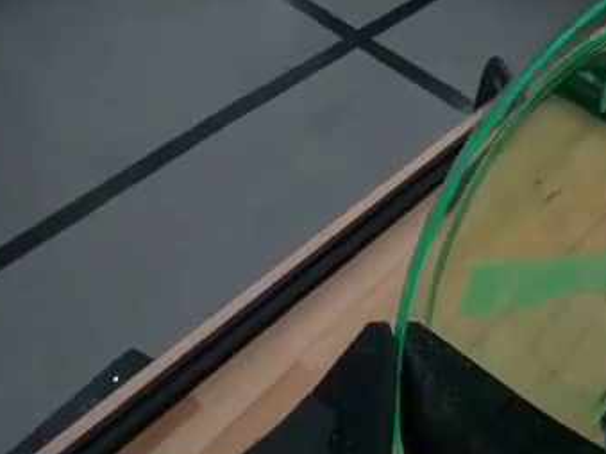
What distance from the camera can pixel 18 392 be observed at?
137.0 cm

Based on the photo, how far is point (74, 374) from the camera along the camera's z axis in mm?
1388

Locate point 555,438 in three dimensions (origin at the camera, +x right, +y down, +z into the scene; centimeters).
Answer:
(2.8, 2.3, 6.1)

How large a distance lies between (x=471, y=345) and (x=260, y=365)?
353 mm

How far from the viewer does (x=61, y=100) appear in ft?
6.613

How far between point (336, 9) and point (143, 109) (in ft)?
2.878

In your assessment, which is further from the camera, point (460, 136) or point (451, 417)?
point (460, 136)

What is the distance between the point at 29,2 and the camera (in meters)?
2.395

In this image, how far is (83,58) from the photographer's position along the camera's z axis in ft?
7.107

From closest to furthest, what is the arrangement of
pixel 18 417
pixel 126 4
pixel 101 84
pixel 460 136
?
pixel 460 136 → pixel 18 417 → pixel 101 84 → pixel 126 4

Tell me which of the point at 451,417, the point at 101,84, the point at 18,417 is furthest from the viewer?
the point at 101,84

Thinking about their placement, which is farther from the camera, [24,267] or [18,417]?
[24,267]

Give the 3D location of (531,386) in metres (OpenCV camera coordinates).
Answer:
(0.052, 0.036, 0.125)

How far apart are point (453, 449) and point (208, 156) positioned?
1792 mm

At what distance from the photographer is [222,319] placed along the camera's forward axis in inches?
18.40

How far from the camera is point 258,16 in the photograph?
2296 mm

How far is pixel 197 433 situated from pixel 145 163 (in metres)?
1.483

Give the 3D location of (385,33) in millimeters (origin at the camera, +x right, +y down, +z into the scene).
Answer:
(315, -729, 2197)

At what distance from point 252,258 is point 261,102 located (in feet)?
2.110

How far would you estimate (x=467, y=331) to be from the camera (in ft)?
0.395

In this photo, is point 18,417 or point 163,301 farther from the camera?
point 163,301

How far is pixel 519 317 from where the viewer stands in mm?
123

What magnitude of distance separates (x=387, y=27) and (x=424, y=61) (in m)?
0.236
